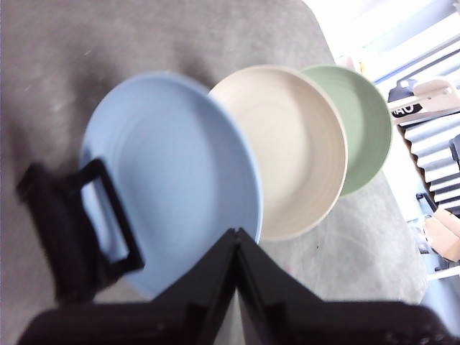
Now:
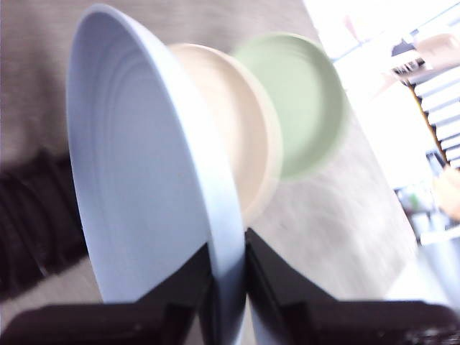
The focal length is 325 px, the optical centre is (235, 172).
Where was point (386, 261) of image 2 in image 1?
[404, 290]
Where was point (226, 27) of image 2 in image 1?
[267, 60]
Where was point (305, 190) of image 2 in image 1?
[334, 214]
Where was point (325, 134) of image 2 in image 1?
[371, 159]
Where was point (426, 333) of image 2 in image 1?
on the gripper
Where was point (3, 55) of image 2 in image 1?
[90, 65]
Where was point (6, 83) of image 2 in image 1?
[92, 90]
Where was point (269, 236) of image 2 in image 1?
[306, 255]
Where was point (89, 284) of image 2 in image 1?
hidden
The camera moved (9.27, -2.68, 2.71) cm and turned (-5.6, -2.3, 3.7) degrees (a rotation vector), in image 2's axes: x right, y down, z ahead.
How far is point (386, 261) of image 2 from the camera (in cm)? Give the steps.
In image 1: (404, 290)
Lens distortion: small
Without the rotation = (404, 290) rotated by (5.6, 2.3, -3.7) degrees = (422, 246)
Parallax in x = 422 - 386 = 36 px
Pixels from centre = 422 - 235 = 187 px
Depth = (focal length × move right - pixels from centre × move ahead) / parallax = (325 × 9.27 - 187 × 2.71) / 36 = (3012.75 - 506.77) / 36 = 2505.98 / 36 = 69.6 cm
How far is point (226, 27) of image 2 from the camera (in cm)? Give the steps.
In image 1: (267, 60)
Lens distortion: small
Without the rotation = (267, 60) rotated by (5.6, 2.3, -3.7) degrees = (273, 20)
Parallax in x = 273 - 226 = 47 px
Pixels from centre = 273 - 235 = 38 px
Depth = (focal length × move right - pixels from centre × move ahead) / parallax = (325 × 9.27 - 38 × 2.71) / 47 = (3012.75 - 102.98) / 47 = 2909.77 / 47 = 61.9 cm
